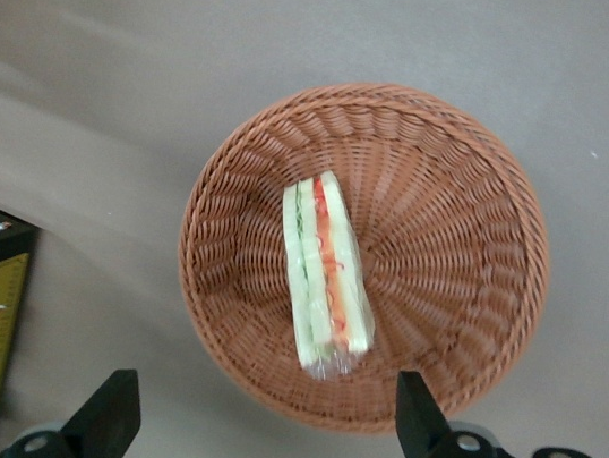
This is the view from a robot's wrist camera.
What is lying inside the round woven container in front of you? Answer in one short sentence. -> A wrapped sandwich is lying in it.
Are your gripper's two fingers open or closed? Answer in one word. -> Open
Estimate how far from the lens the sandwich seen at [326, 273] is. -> about 31.0 cm
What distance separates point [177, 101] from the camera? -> about 39.3 cm
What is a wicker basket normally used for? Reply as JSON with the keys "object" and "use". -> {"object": "wicker basket", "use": "holding or carrying items"}
